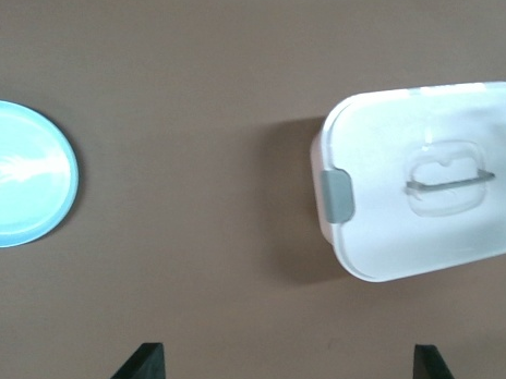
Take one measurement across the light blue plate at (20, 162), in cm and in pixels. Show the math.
Real span ≈ 17.8 cm
Edges: (20, 106), (20, 244)
Apparent span = 244 - 106 = 138 px
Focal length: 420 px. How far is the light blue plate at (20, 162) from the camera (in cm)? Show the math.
Depth = focal length · real span / apparent span = 420 · 17.8 / 138 = 54.2 cm
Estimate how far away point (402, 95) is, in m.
0.529
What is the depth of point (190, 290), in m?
0.622
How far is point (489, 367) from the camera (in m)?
0.789
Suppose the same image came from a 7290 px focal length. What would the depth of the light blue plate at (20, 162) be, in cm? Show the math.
Depth = focal length · real span / apparent span = 7290 · 17.8 / 138 = 940.3 cm
